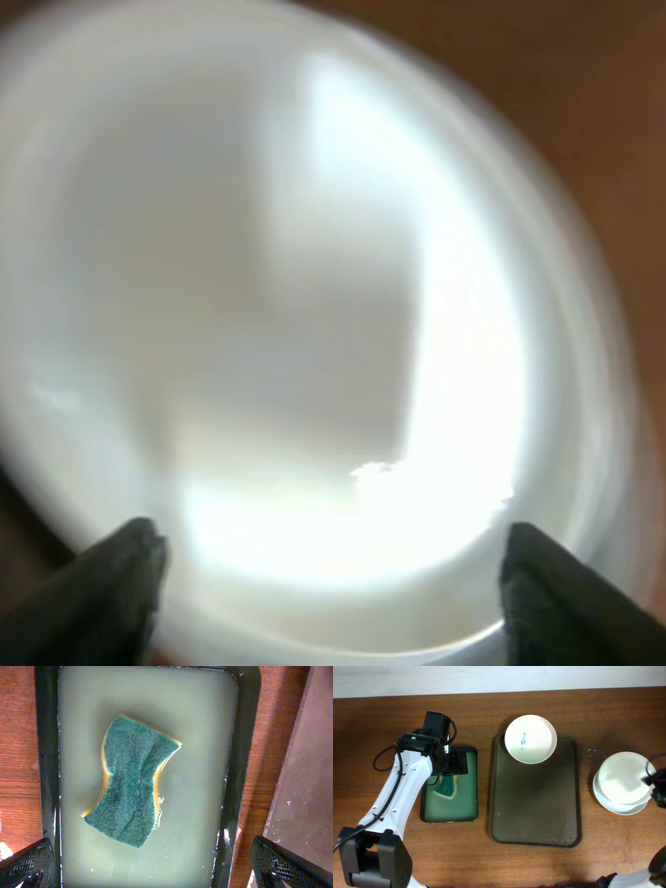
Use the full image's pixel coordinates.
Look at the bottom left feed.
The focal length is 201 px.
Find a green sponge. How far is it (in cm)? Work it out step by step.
Location: (131, 780)
Opposite edges: (113, 839), (147, 726)
Span in pixels = √((147 − 113)² + (839 − 726)²) = 118 px
Real span ≈ 11.6 cm
Distance = focal length × real span ÷ span in pixels = 201 × 11.6 ÷ 118 = 19.8 cm
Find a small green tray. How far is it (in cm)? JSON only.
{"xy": [236, 758], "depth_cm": 20.2}
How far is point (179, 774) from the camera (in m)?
0.22
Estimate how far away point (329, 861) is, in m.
0.25
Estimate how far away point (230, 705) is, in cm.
20.4
